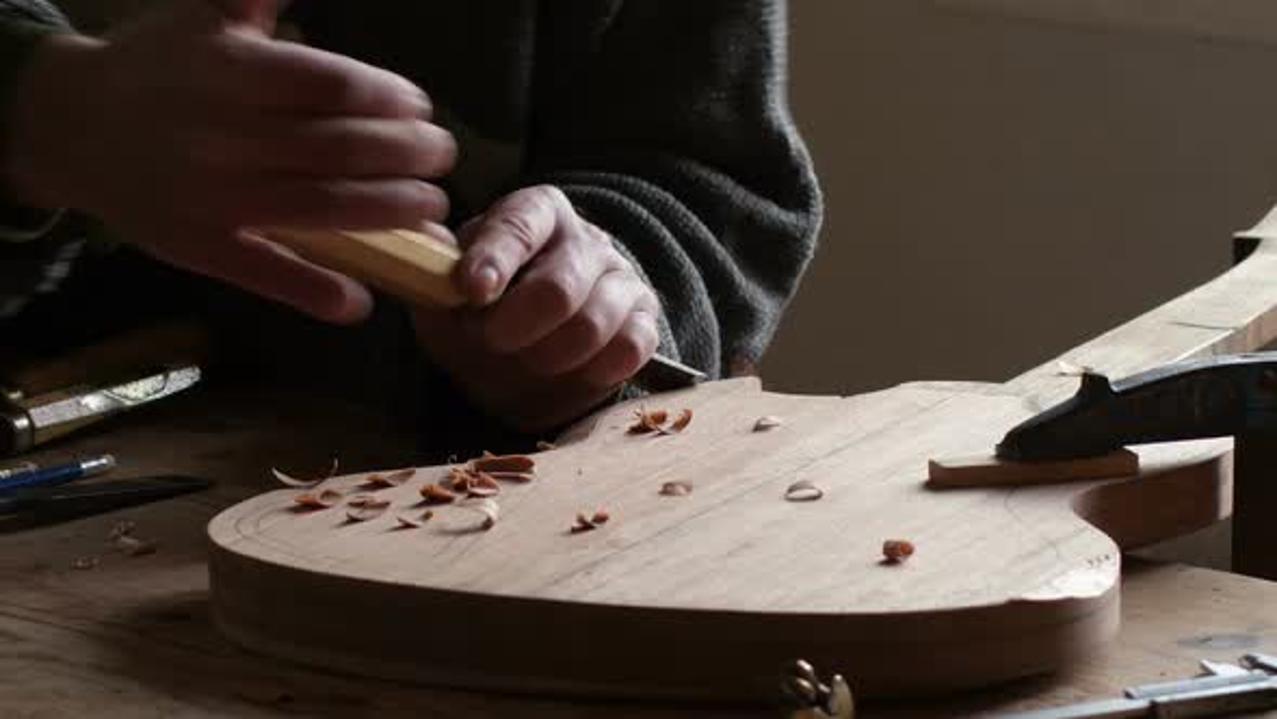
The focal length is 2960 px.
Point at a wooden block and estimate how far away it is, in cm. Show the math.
Pixel: (1027, 471)
Opposite edges: (927, 475), (1137, 466)
Size in pixels = √((1137 - 927)² + (475 - 466)²) = 210 px
True size ≈ 8.6 cm
Depth = focal length × true size / size in pixels = 2960 × 8.6 / 210 = 121.2 cm
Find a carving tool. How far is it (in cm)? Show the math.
Pixel: (427, 280)
Opposite edges: (275, 228), (700, 380)
Size in pixels = √((700 - 275)² + (380 - 228)²) = 451 px
True size ≈ 18.8 cm
Depth = focal length × true size / size in pixels = 2960 × 18.8 / 451 = 123.4 cm
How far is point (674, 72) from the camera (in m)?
1.611
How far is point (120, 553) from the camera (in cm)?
126.8
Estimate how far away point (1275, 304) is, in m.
1.457
